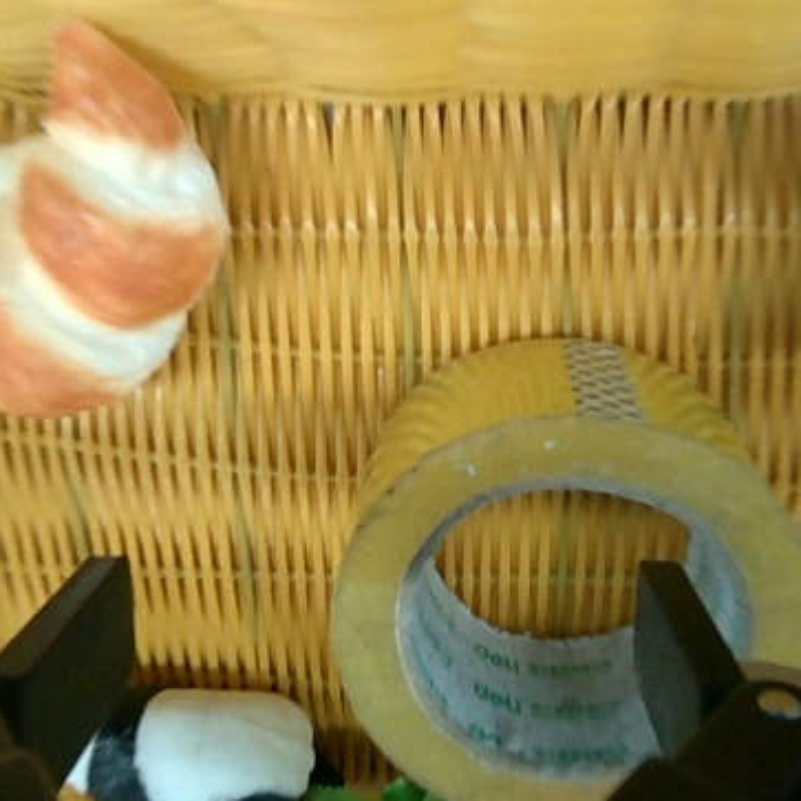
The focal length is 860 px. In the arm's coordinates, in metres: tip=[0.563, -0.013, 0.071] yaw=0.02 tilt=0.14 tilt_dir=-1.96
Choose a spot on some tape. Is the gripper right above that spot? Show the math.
Tape: at (490, 713)
Going straight down, the gripper lands at: (396, 546)
Error right in the image ≈ 0.021 m
Error up in the image ≈ -0.058 m
Image right, in the arm's axes = (cos(yaw), sin(yaw)) = (cos(0.02), sin(0.02)) = (1.000, 0.020)
Image up, in the arm's axes = (-sin(yaw), cos(yaw)) = (-0.020, 1.000)
Move = error right × image right + error up × image up = 0.021 × (1.000, 0.020) + (-0.058) × (-0.020, 1.000) = (0.022, -0.058) m
Goal = tip + move = (0.563, -0.013) + (0.022, -0.058) = (0.585, -0.071) m
Length of the move = √(0.022² + (-0.058)²) = 0.062 m
Lined up (within 0.02 m)? 0.062 ≥ 0.02, so no
